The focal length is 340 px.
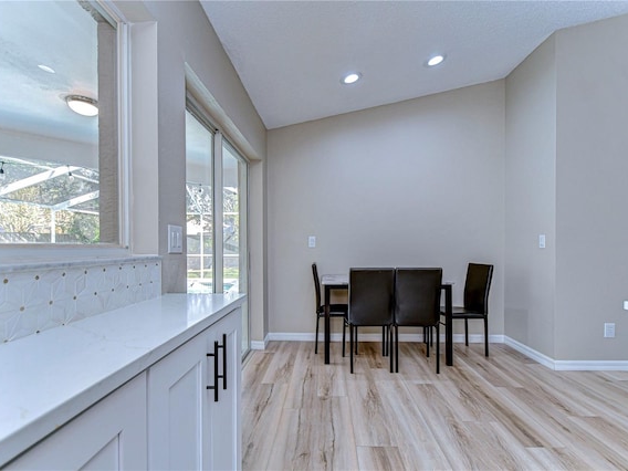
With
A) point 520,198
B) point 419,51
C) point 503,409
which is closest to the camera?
point 503,409

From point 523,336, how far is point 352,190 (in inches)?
89.8

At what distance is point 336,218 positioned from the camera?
3773 millimetres

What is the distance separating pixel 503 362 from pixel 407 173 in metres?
2.10

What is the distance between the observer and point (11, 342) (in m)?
0.69

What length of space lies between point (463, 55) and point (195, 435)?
11.2 feet

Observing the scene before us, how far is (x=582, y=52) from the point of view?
2.83m

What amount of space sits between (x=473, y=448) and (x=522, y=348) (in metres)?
1.98

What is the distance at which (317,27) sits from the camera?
217 centimetres

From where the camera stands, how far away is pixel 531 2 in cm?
241

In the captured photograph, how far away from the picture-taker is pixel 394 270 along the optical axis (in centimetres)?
287

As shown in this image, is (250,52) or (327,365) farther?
(327,365)

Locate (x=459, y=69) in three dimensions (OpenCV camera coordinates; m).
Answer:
(1.41, -1.61, 3.21)

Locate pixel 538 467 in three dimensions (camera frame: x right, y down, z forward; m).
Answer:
(1.07, 1.10, 1.57)

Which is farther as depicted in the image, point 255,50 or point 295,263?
point 295,263

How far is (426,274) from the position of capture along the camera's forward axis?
9.28 ft

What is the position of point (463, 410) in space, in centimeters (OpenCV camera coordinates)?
(96, 112, 212)

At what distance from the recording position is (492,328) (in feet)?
12.0

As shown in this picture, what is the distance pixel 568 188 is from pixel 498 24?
146 centimetres

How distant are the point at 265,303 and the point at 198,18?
2.66 m

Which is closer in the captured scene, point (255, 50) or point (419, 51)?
point (255, 50)

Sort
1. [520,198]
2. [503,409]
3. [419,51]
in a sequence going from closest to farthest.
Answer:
[503,409] → [419,51] → [520,198]

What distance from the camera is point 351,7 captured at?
80.6 inches
